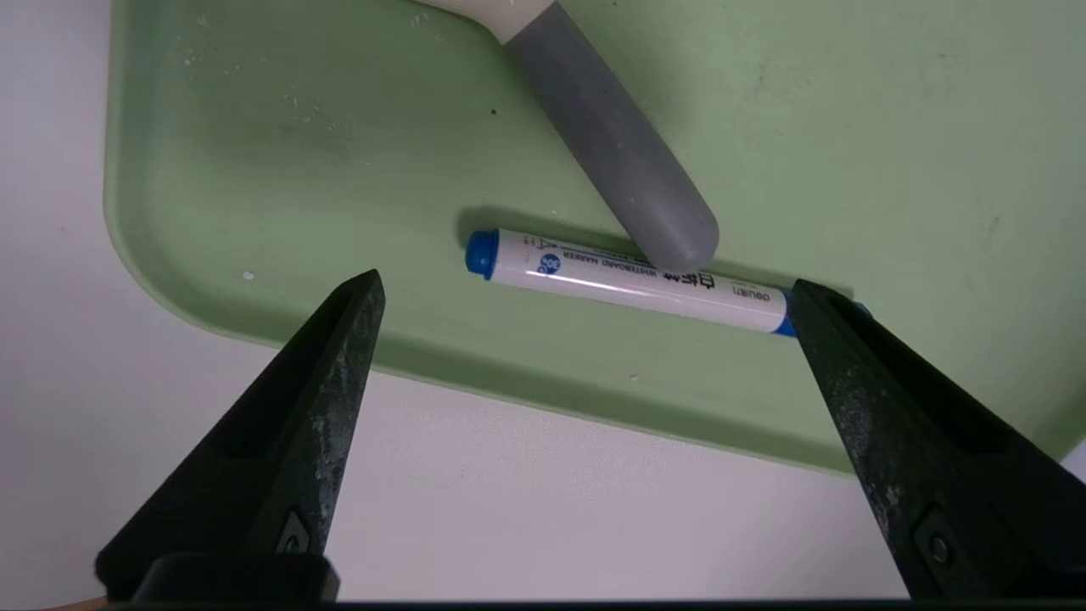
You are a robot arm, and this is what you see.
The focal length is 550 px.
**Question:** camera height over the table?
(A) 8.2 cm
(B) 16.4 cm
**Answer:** B

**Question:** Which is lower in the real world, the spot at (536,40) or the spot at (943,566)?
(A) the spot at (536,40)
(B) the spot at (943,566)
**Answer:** A

